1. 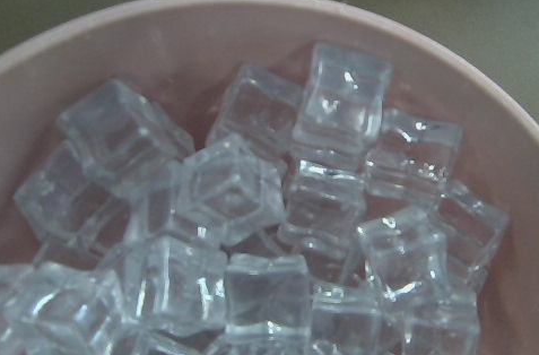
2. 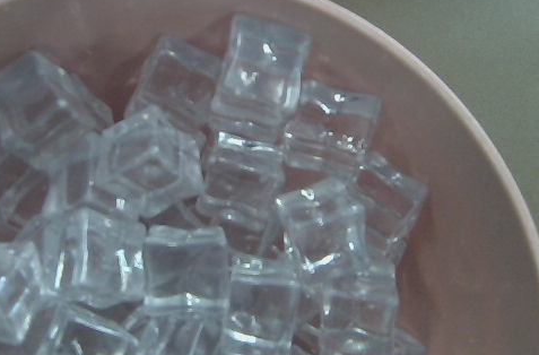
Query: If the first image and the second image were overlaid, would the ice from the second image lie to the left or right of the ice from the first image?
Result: left
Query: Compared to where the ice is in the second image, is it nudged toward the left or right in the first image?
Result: right
